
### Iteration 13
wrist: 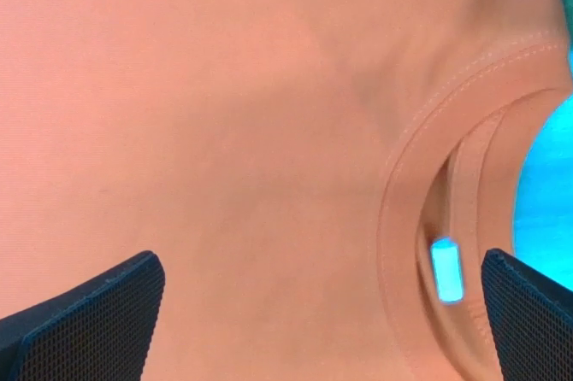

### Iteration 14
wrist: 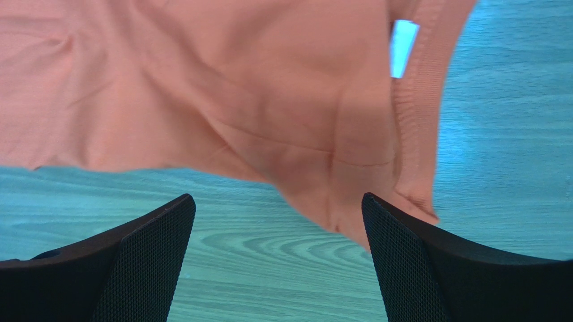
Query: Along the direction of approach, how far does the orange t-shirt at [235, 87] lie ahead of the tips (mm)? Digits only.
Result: 71
